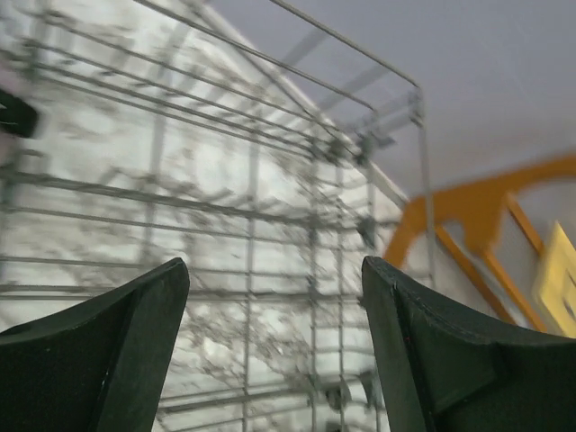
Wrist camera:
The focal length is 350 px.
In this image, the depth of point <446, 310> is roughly 0.087 m.
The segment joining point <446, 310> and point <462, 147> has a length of 0.496 m.
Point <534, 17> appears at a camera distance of 0.351 m.
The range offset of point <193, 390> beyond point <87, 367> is 0.281 m.
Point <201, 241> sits 0.393 m from the camera.
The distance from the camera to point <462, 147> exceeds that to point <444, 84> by 0.070 m.
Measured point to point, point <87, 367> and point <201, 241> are 0.322 m apart.
